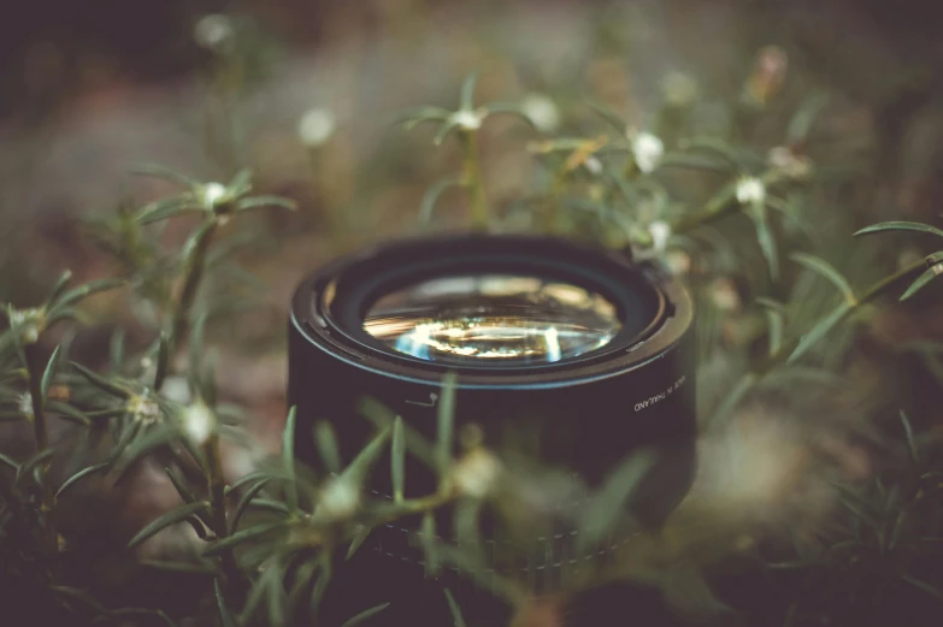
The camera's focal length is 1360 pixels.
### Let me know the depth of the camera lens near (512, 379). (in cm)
Around 21.4 cm.

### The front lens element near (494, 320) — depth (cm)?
Somewhere near 25.1 cm.

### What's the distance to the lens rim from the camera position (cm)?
The depth is 27.1 cm.

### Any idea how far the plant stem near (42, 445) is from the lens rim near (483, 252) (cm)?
Just about 9.1 cm.

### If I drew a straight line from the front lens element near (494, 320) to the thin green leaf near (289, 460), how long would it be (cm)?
Roughly 5.5 cm.

